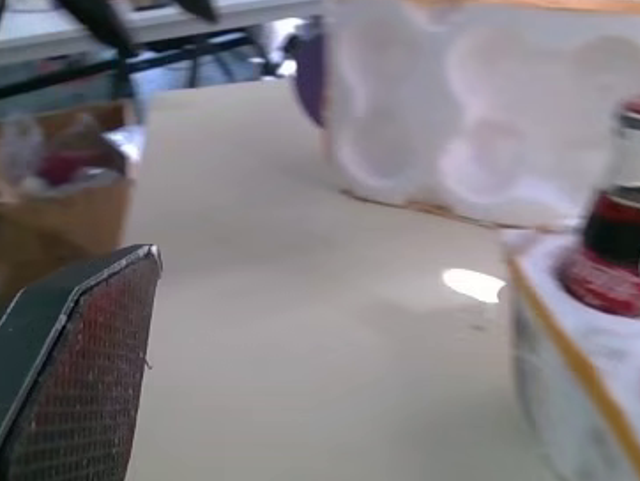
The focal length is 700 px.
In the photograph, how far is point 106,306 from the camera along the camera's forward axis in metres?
0.08

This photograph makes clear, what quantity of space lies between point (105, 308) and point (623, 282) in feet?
0.95

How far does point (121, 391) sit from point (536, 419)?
0.32 metres

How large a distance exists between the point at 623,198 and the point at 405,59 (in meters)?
0.25

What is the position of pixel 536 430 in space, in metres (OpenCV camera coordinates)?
(0.113, 0.099, 0.368)

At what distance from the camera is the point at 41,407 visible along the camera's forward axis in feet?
0.20

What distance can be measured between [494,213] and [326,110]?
6.18 inches

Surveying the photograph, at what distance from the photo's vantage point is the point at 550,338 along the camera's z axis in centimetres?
33.0

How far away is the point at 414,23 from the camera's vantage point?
0.50 metres

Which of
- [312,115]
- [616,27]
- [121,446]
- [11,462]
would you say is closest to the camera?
[11,462]

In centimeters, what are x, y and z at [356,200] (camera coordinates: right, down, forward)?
(3.2, -3.6, 61.9)

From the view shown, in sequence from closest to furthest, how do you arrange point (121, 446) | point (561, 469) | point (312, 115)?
point (121, 446), point (561, 469), point (312, 115)

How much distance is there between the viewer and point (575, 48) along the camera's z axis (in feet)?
1.54

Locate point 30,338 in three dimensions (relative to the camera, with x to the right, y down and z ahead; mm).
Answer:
(-28, 9, 67)

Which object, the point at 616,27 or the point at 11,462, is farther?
the point at 616,27

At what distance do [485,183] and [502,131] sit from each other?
4.6cm

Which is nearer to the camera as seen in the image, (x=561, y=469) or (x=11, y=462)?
(x=11, y=462)

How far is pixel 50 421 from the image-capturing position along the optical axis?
2.50 inches

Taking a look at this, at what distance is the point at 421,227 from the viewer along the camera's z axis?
0.58 meters

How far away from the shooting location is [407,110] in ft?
1.76

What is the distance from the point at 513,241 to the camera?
0.37 metres

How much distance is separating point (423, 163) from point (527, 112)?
0.291 ft

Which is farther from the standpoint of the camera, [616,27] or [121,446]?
[616,27]
